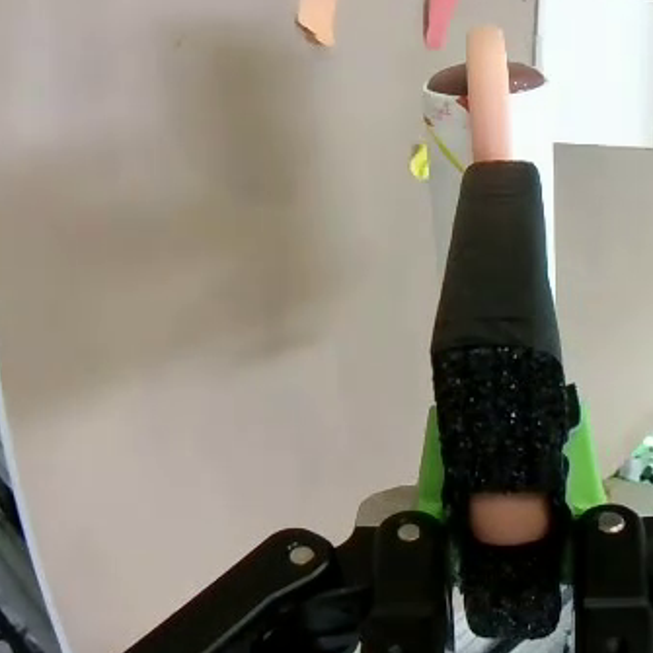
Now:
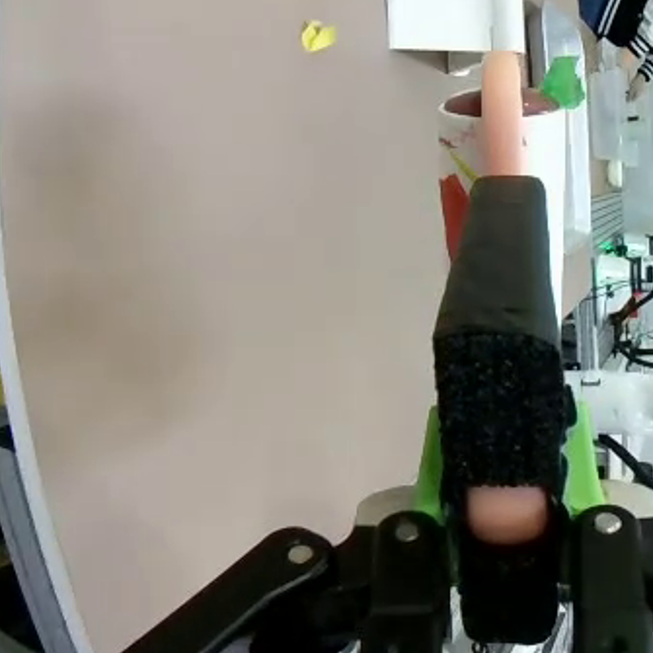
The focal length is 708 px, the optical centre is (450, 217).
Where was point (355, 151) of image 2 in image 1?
hidden
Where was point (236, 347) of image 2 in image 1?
[297, 515]
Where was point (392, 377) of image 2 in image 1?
hidden
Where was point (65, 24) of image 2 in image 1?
[73, 235]
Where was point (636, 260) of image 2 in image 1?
out of view
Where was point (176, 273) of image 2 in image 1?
[225, 463]
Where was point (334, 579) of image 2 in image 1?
on the gripper
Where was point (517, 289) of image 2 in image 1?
on the gripper
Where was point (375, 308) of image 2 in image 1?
hidden
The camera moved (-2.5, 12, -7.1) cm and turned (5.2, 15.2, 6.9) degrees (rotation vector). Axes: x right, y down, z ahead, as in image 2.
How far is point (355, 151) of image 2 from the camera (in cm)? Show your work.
Same point in image 1: hidden, so can't triangulate
Depth by eye ≈ 47.8 cm
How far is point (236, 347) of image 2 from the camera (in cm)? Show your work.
Same point in image 1: (297, 515)
Lens distortion: too large to triangulate
Depth by eye ≈ 35.0 cm
